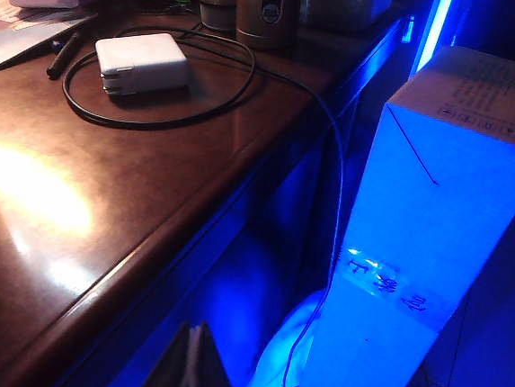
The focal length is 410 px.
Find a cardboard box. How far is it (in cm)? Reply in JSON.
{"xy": [434, 209], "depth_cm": 33.7}
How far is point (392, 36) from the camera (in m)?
0.57
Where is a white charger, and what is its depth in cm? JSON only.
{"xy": [138, 64], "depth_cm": 37.5}
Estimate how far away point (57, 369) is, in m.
0.19
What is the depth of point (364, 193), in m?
0.37
